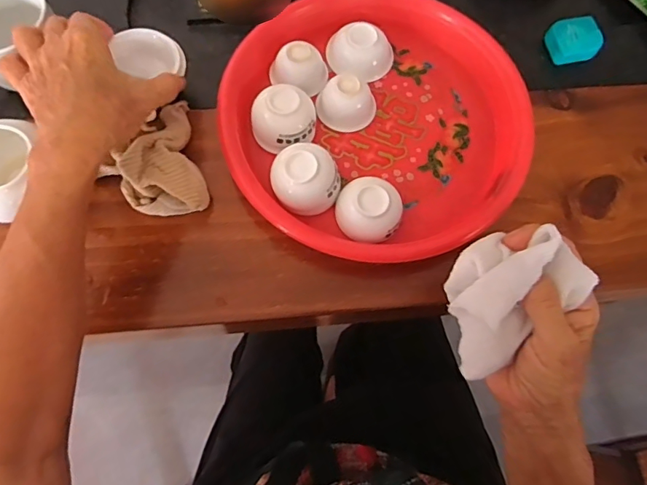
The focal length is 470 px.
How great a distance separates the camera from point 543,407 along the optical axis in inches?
11.61

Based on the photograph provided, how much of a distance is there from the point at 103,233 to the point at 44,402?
157 mm

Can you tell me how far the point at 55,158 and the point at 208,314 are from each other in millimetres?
153

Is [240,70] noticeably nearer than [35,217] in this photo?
No

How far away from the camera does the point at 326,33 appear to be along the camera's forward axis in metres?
0.43

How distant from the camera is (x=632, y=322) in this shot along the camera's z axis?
1.10 meters

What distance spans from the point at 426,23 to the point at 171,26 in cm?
24.3

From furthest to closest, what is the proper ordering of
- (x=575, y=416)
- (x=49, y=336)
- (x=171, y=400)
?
(x=171, y=400) → (x=575, y=416) → (x=49, y=336)

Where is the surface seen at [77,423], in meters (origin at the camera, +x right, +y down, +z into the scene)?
(-0.489, 0.359, 0.952)

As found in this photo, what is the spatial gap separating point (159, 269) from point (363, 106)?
0.714ft

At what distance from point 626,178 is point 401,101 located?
0.676ft

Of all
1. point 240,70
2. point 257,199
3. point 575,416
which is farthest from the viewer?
point 240,70

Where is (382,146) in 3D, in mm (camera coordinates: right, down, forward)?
(51, -83, 407)

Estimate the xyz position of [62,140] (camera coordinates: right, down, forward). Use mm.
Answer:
(-158, -62, 285)

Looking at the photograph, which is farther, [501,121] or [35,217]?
[501,121]

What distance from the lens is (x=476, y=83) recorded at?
42.4 cm

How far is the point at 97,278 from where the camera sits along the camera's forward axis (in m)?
0.37

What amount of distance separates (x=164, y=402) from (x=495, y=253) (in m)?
0.93

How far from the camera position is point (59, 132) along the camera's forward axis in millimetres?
286

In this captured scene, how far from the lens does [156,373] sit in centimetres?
104.1

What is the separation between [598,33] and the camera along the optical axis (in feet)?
1.43

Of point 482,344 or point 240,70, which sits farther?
point 240,70

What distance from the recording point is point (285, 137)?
15.13 inches
